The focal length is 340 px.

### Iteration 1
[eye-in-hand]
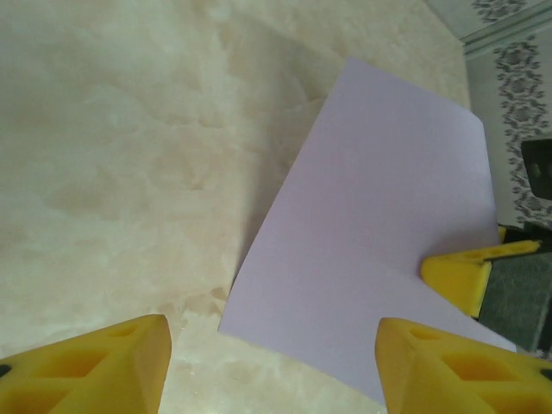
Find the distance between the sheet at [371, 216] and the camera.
215 millimeters.
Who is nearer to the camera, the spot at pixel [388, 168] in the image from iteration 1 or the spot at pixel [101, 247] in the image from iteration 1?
The spot at pixel [101, 247] in the image from iteration 1.

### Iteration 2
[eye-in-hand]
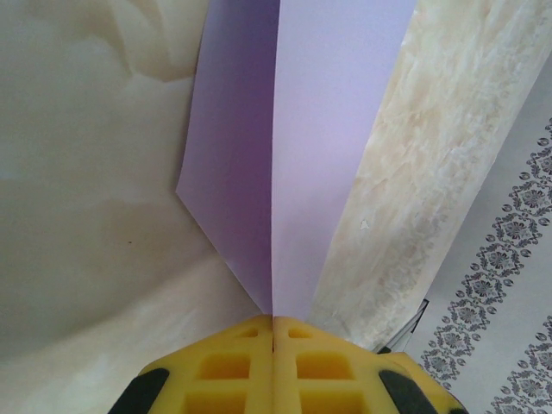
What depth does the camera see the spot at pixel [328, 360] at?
73 millimeters.

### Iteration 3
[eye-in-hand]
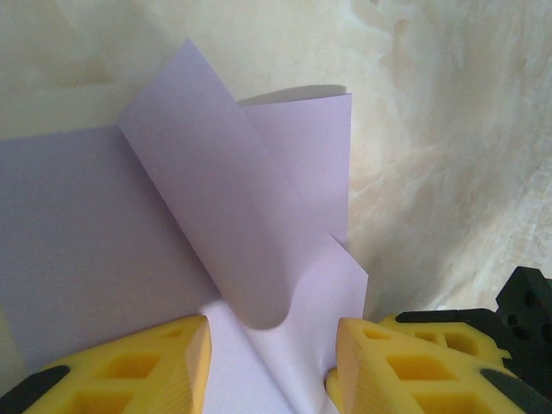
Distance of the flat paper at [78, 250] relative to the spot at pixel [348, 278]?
97 millimeters.
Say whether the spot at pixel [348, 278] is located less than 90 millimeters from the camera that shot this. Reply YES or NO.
NO.
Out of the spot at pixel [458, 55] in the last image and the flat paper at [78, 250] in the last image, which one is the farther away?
The spot at pixel [458, 55] in the last image.

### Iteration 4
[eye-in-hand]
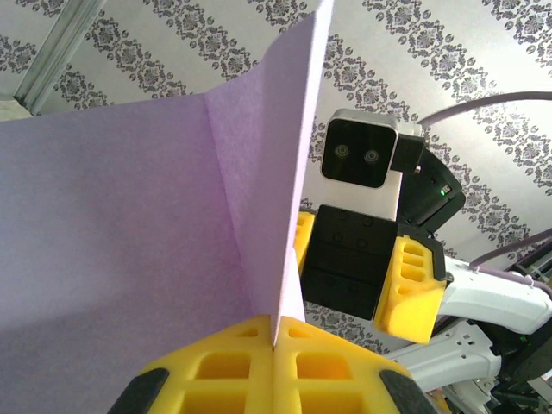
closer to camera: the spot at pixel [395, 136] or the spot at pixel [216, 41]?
The spot at pixel [395, 136].
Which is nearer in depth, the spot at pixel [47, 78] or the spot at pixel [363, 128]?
The spot at pixel [363, 128].
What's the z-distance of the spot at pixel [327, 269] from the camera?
228 millimeters.
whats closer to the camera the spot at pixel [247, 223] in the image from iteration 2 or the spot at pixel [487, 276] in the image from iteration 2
The spot at pixel [247, 223] in the image from iteration 2.
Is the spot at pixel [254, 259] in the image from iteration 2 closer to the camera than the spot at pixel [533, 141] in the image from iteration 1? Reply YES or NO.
YES.
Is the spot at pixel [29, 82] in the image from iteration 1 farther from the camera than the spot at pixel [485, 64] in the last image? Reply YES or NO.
NO.
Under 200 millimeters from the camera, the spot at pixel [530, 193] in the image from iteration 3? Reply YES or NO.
NO.
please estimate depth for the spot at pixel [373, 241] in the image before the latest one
140 millimeters.
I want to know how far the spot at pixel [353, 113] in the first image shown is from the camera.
214 millimeters.
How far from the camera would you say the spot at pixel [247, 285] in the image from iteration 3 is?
98 millimeters.
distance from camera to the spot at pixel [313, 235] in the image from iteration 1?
217 millimeters.
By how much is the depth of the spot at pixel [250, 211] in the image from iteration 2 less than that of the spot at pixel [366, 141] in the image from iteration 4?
130 millimeters.
